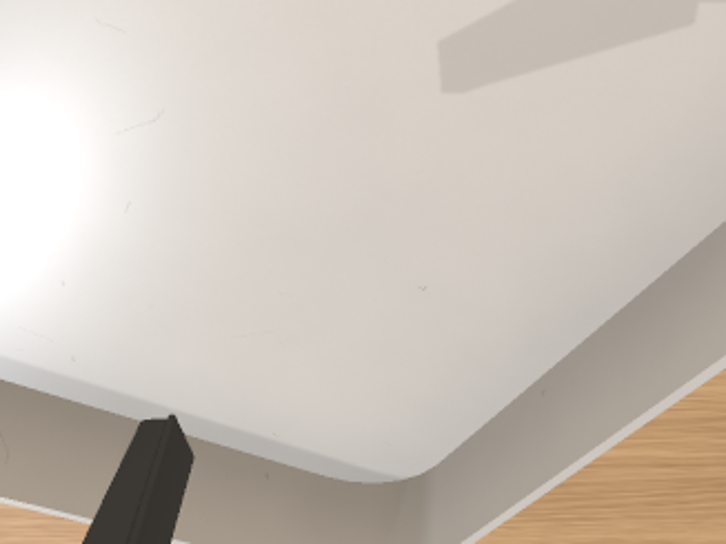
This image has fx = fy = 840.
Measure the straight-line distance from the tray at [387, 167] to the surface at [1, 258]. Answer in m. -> 0.101
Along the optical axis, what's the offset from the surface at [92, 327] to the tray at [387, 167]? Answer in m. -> -0.052
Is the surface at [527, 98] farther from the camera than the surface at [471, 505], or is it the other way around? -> surface at [471, 505]
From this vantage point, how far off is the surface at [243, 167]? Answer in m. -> 0.190
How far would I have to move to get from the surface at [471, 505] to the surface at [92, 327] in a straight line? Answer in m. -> 0.117
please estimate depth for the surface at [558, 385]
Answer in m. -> 0.226
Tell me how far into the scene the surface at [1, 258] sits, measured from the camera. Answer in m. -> 0.220
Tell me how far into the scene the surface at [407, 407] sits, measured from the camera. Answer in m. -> 0.253
